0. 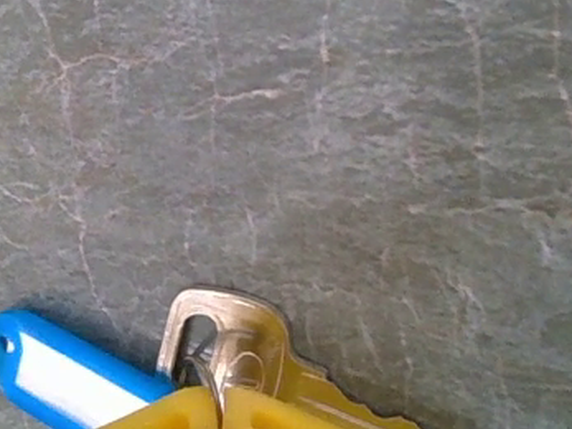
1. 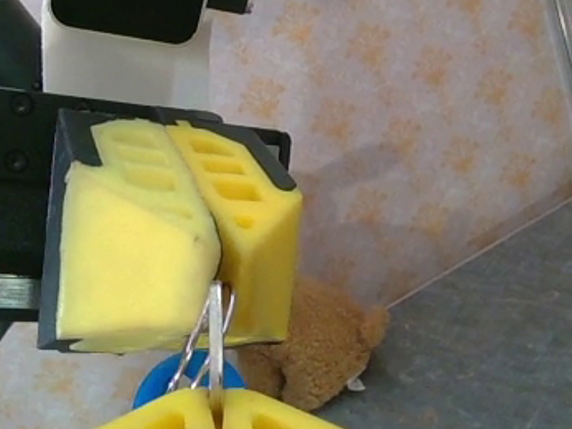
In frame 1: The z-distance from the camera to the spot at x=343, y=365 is 668 mm.
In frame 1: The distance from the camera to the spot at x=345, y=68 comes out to 757 mm.
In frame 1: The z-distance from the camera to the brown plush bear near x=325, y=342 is 664 mm.
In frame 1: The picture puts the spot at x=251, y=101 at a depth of 728 mm.
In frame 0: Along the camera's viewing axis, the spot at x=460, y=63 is 84 mm out.
